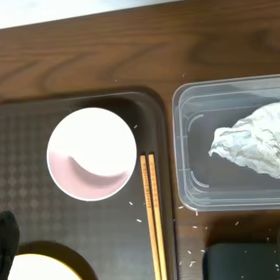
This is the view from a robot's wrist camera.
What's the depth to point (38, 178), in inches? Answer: 15.6 in
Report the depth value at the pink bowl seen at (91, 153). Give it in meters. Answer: 0.381 m
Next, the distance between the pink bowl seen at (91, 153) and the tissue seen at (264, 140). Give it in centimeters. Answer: 23.5 cm
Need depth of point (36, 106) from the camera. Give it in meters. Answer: 0.411 m
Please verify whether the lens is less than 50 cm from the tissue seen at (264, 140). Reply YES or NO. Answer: YES
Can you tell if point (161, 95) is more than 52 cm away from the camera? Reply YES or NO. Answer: NO
